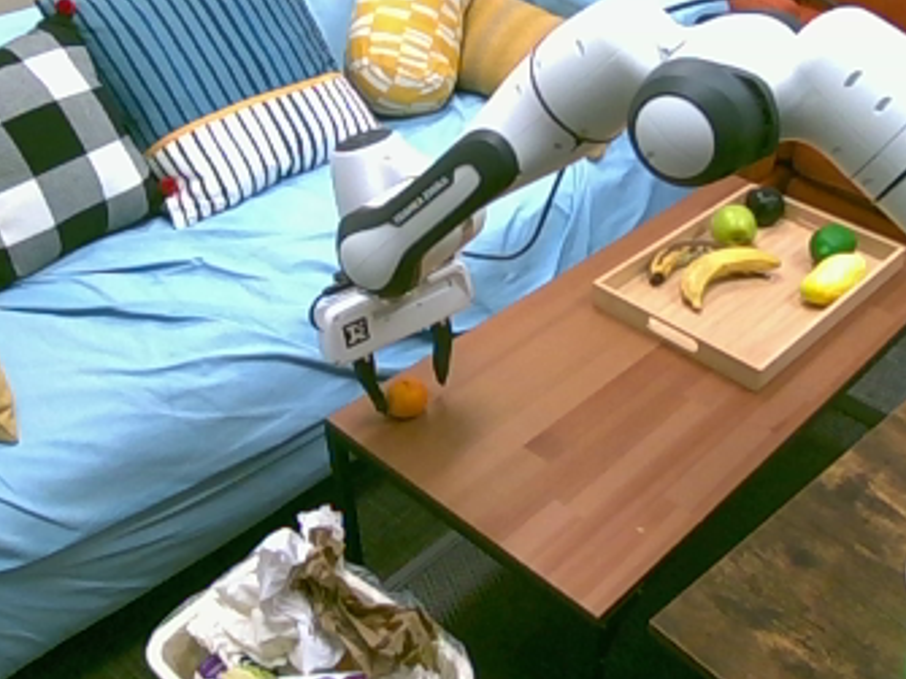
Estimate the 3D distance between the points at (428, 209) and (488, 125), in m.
0.10
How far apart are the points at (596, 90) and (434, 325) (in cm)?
49.2
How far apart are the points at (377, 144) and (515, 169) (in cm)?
23.7
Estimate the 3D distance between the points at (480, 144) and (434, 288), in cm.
35.3
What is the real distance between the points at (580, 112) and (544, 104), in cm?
3.4
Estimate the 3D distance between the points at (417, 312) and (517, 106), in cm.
39.5
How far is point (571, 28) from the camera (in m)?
0.93
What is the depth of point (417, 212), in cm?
103.6
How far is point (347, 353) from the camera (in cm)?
125.6
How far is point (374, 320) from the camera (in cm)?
126.3
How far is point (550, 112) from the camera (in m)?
0.96
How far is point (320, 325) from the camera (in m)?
1.24
